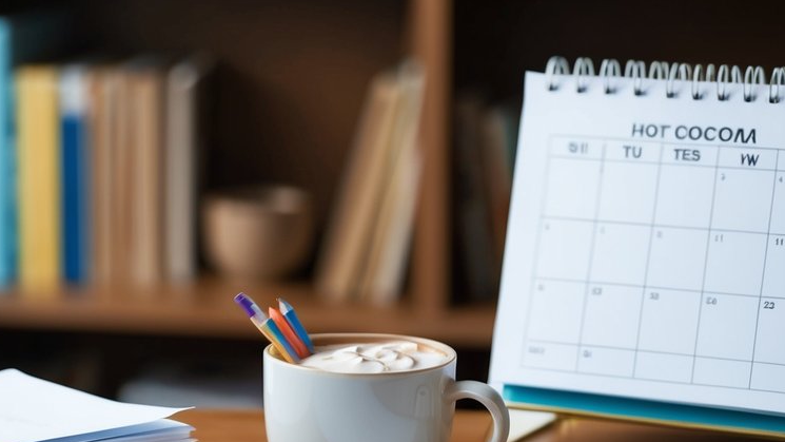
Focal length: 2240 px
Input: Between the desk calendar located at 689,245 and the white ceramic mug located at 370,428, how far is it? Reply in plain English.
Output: Taking depth into account, the white ceramic mug located at 370,428 and the desk calendar located at 689,245 are 0.23 m apart.
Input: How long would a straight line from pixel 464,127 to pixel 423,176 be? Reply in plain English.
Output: Pixel 423,176 lies at a distance from pixel 464,127 of about 0.06 m.
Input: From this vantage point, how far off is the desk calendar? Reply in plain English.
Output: The desk calendar sits 1.20 m from the camera.
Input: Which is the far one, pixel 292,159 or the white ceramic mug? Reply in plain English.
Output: Of pixel 292,159 and the white ceramic mug, the camera is farther from pixel 292,159.
